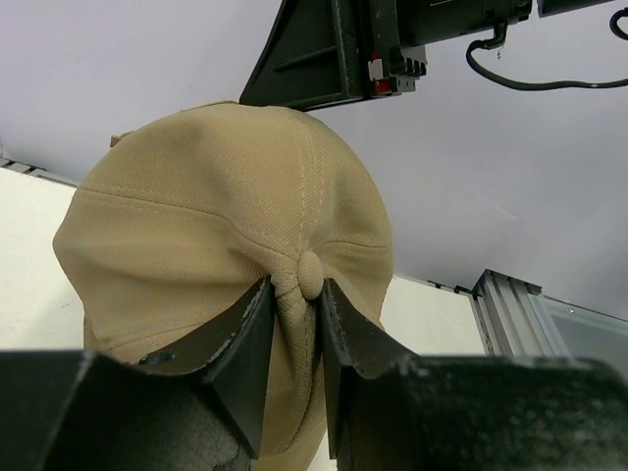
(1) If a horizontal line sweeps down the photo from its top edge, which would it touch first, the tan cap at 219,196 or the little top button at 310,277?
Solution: the tan cap
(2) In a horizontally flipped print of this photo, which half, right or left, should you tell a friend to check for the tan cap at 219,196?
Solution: right
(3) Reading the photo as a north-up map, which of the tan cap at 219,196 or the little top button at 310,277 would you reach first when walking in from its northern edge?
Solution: the tan cap
